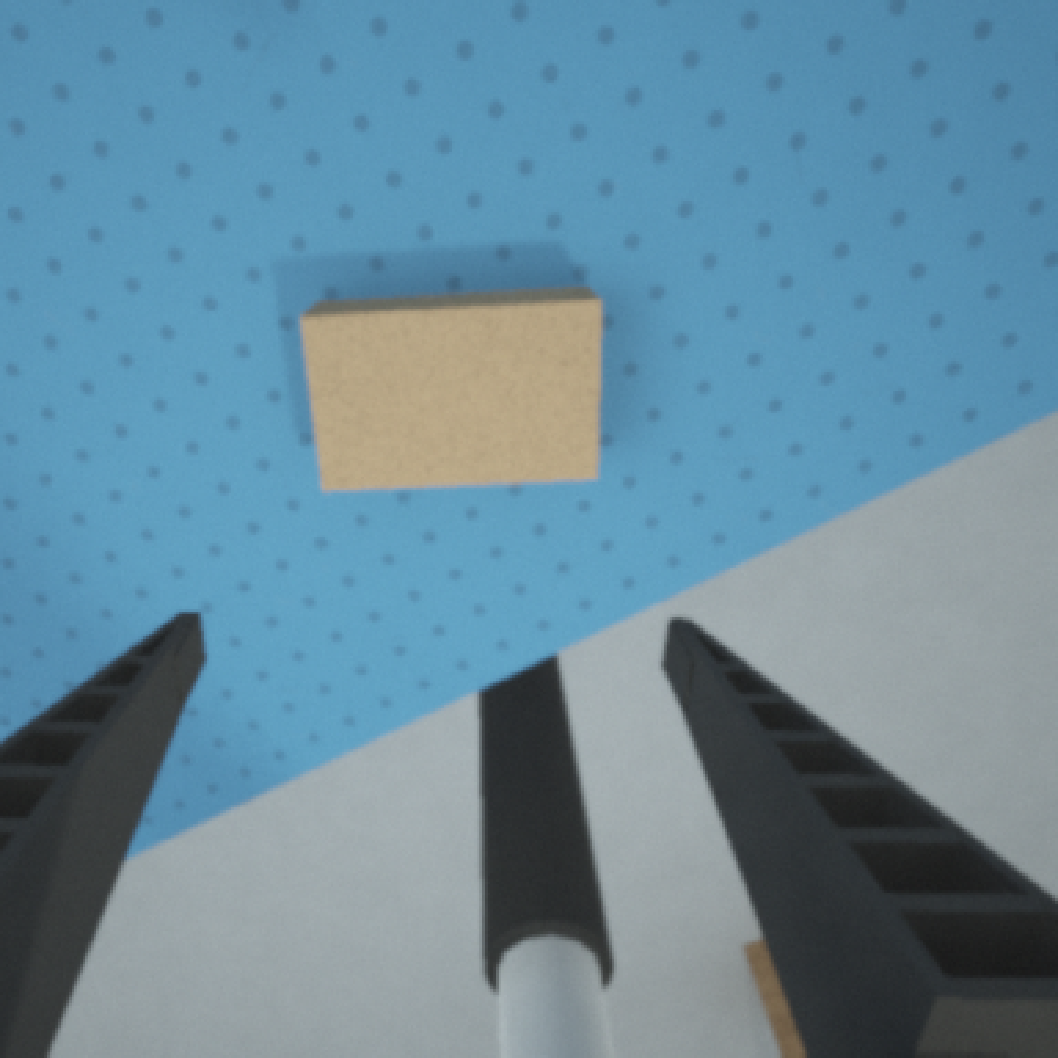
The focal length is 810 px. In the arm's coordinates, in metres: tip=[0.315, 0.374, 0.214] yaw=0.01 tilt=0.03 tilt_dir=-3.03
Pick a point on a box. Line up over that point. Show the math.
Box: at (455, 387)
Where the gripper would land: (453, 379)
Error right in the image ≈ 0.001 m
Error up in the image ≈ -0.003 m
Image right, in the arm's axes = (cos(yaw), sin(yaw)) = (cos(0.01), sin(0.01)) = (1.000, 0.010)
Image up, in the arm's axes = (-sin(yaw), cos(yaw)) = (-0.010, 1.000)
Move = error right × image right + error up × image up = 0.001 × (1.000, 0.010) + (-0.003) × (-0.010, 1.000) = (0.001, -0.003) m
New position = tip + move = (0.315, 0.374) + (0.001, -0.003) = (0.316, 0.371) m
Length of the move = √(0.001² + (-0.003)²) = 0.003 m
Lined up before the move (within 0.02 m)? 0.003 < 0.02, so yes
